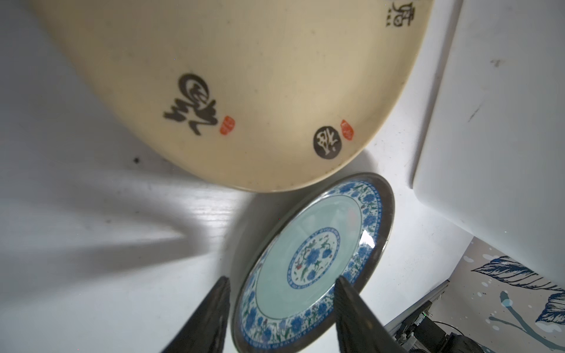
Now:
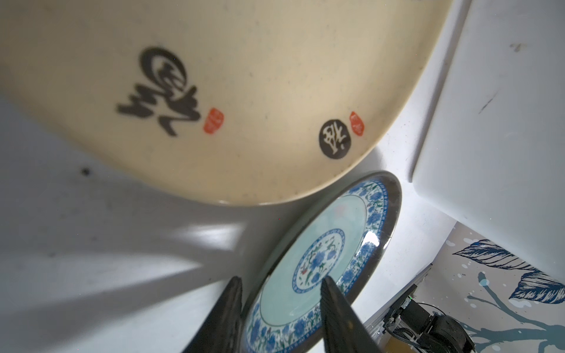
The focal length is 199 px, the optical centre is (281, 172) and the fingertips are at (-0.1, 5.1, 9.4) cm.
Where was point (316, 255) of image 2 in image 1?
[310, 251]
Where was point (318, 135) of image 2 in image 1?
[312, 139]
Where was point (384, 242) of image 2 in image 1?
[381, 245]
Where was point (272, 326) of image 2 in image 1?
[268, 317]
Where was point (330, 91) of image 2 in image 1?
[323, 102]
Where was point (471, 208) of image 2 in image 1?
[474, 215]
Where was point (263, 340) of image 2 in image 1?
[259, 329]
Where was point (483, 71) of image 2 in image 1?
[470, 84]
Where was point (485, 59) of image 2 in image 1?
[471, 73]
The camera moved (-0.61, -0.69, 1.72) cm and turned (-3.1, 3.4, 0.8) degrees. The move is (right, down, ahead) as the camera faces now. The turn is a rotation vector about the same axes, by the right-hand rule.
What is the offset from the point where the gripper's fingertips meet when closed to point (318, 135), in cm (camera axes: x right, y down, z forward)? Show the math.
In image 1: (312, 139)
Lens distortion: small
Without the rotation = (312, 139) rotated by (3.1, -3.4, -0.8) degrees = (300, 128)
Disparity in x = 300 - 318 = -18 px
Pixels from centre = 300 - 281 = 19 px
Depth = (focal length * move right - pixels from centre * move ahead) / disparity = (199 * (-0.61) - 19 * 1.72) / (-18) = (-121.39 - 32.68) / (-18) = -154.07 / (-18) = 8.6 cm
Right of the camera = (x - centre x) * depth / focal length = (318 - 281) * 8.6 / 199 = 1.6 cm
Down from the camera = (y - centre y) * depth / focal length = (135 - 172) * 8.6 / 199 = -1.6 cm
Offset = (right, down, depth) - fingertips = (1.6, -1.6, 8.6) - (-0.1, 5.1, 9.4) = (1.7, -6.7, -0.8) cm
Would closing now pinch that exact spot? no
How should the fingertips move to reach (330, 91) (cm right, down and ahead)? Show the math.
In image 1: (323, 102)
Lens distortion: small
Without the rotation = (323, 102) rotated by (3.1, -3.4, -0.8) degrees = (310, 90)
Disparity in x = 310 - 330 = -20 px
Pixels from centre = 310 - 281 = 29 px
Depth = (focal length * move right - pixels from centre * move ahead) / disparity = (199 * (-0.61) - 29 * 1.72) / (-20) = (-121.39 - 49.88) / (-20) = -171.27 / (-20) = 8.6 cm
Right of the camera: about 2.1 cm
Down from the camera: about -3.3 cm
Offset = (right, down, depth) - fingertips = (2.1, -3.3, 8.6) - (-0.1, 5.1, 9.4) = (2.2, -8.4, -0.8) cm
Would closing now pinch that exact spot? no
